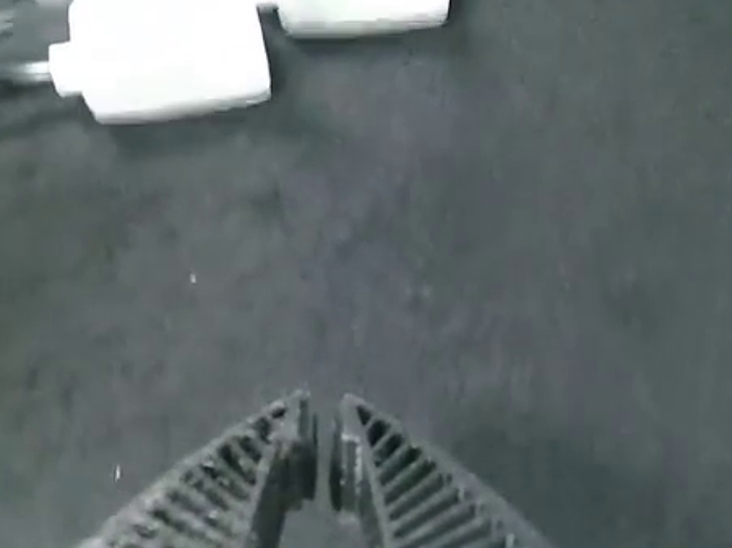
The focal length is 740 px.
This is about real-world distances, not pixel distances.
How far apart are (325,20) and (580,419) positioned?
123mm

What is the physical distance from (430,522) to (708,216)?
11.9cm

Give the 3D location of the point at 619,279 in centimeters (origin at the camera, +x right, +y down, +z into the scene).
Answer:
(5.9, 0.1, 17.2)

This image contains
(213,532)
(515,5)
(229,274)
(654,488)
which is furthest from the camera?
(515,5)

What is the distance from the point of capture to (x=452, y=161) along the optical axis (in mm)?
186

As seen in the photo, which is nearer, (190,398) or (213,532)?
(213,532)

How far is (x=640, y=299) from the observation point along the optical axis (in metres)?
0.170

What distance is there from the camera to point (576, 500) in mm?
155

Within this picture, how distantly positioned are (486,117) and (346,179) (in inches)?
1.55

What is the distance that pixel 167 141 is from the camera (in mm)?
192

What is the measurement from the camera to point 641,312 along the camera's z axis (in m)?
0.169

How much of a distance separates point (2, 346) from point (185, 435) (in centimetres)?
5.0

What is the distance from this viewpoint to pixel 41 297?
0.178m

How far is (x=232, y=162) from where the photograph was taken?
18.9 cm

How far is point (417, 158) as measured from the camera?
0.187 meters

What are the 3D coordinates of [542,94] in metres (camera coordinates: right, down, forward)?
(0.046, -0.046, 0.192)

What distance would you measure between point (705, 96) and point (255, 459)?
0.489 ft

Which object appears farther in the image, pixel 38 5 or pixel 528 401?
pixel 38 5

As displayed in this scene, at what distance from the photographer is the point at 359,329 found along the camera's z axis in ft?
0.560

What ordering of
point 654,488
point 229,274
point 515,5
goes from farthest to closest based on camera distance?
point 515,5 > point 229,274 > point 654,488

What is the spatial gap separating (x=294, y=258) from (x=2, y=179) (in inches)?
3.14

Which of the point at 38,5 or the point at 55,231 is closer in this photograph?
the point at 55,231

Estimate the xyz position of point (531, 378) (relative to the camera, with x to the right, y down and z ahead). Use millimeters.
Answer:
(37, 23, 164)
